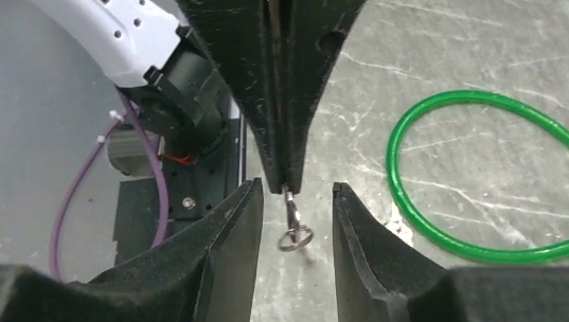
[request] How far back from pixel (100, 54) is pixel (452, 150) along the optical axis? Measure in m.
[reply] Depth-wise, pixel (452, 150) exceeds pixel (100, 54) by 0.110 metres.
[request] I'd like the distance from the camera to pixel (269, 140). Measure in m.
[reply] The distance between the camera and pixel (269, 140) comes out to 0.157 metres.
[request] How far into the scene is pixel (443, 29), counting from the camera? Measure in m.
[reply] The camera is separated from pixel (443, 29) by 0.548 metres.
